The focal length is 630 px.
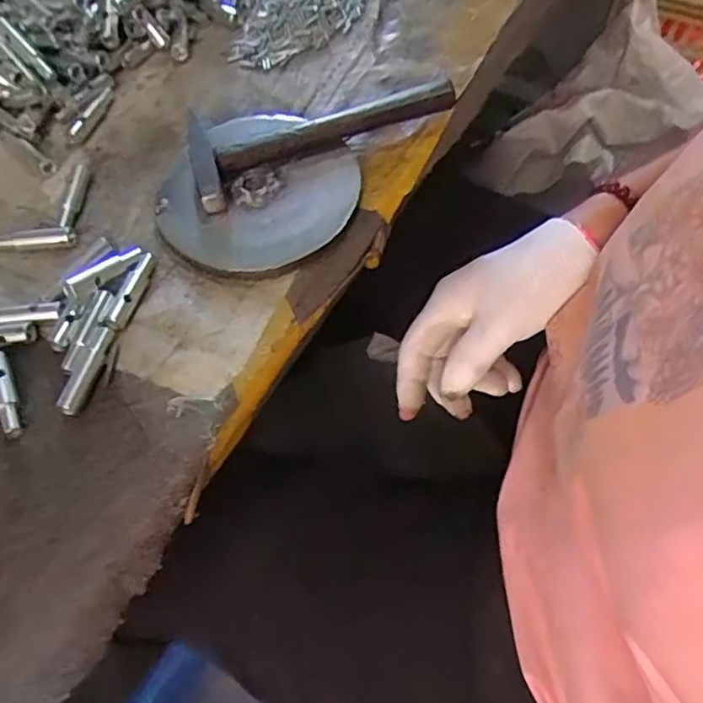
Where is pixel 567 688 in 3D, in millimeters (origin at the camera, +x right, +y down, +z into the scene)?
(111, 173, 325)

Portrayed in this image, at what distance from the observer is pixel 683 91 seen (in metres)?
0.747

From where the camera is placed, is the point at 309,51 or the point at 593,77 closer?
the point at 309,51

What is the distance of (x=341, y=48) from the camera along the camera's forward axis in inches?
18.61

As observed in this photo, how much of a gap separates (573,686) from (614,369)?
167 mm

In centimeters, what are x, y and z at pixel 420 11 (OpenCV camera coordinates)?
(5.3, -26.3, 48.8)

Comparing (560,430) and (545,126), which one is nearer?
(560,430)

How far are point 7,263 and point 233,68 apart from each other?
215 mm

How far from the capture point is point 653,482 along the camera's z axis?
23.6 cm

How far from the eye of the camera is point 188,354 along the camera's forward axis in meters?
0.345

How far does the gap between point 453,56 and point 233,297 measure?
0.246m

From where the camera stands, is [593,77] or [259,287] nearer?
[259,287]

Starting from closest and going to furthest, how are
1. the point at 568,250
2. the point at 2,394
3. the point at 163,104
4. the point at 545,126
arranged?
the point at 2,394 → the point at 568,250 → the point at 163,104 → the point at 545,126

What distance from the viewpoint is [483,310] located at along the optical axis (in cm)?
38.8

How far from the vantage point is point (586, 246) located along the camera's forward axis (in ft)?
1.221

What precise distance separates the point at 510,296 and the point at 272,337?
145 millimetres

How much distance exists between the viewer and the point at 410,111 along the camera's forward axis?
414mm

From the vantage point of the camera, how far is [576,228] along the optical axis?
376mm

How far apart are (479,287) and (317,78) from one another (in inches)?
7.75

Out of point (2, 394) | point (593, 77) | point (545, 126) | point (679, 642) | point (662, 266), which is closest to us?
point (679, 642)

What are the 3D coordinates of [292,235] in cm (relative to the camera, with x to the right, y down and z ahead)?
(-3.5, -6.9, 37.4)

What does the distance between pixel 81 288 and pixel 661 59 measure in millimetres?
712

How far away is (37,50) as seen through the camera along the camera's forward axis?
44.9 cm
